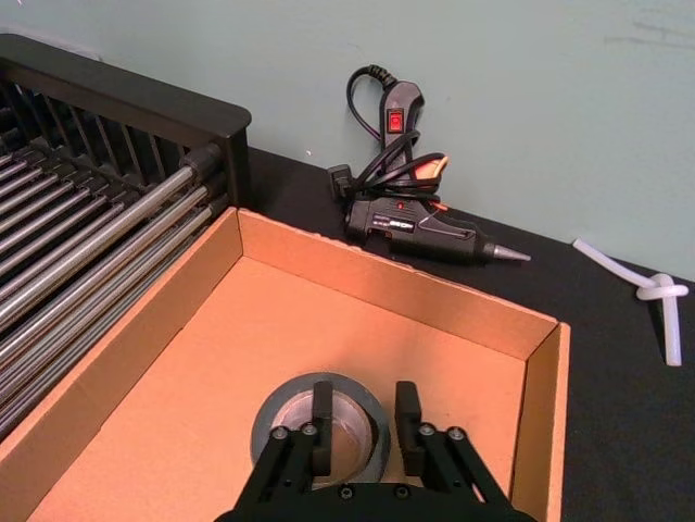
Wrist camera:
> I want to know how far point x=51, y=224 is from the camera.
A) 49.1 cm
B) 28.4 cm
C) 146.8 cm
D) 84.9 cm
B
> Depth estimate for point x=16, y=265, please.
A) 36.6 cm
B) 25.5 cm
B
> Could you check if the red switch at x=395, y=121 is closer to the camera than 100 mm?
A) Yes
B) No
B
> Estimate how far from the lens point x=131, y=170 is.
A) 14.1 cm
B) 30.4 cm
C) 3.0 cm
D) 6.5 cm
B
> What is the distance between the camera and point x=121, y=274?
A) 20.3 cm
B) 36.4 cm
A
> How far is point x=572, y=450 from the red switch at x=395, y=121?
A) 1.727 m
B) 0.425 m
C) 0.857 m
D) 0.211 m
D
